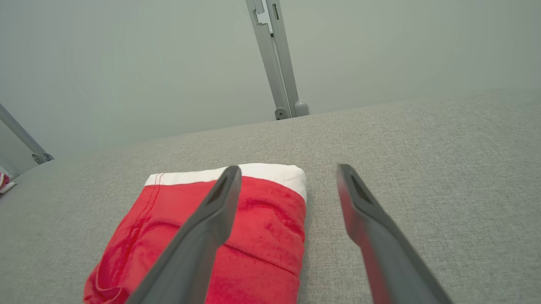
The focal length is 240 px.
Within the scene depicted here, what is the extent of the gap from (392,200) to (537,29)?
0.677m

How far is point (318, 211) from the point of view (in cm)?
22.6

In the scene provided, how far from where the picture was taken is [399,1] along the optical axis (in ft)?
1.732

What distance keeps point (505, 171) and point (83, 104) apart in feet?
3.438

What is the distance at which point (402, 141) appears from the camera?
27.8 cm

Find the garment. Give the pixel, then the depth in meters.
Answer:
(260, 242), 0.166 meters

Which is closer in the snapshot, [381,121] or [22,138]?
[381,121]

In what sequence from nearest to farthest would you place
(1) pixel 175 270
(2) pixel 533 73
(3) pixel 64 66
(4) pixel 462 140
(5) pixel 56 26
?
(1) pixel 175 270, (4) pixel 462 140, (2) pixel 533 73, (5) pixel 56 26, (3) pixel 64 66

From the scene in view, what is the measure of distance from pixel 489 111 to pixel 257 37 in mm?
513

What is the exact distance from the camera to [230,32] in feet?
2.014

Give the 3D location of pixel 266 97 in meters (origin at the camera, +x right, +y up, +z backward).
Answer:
(-0.011, 0.159, -0.713)

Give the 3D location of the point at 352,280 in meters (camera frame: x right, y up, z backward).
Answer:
(0.060, -0.094, -0.173)

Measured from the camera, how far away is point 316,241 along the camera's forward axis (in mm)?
204

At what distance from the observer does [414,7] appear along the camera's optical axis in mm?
529

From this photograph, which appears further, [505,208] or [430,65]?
[430,65]

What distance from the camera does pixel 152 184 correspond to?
0.251 m

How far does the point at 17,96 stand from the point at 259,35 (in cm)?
87.5

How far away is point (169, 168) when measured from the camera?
35.4cm
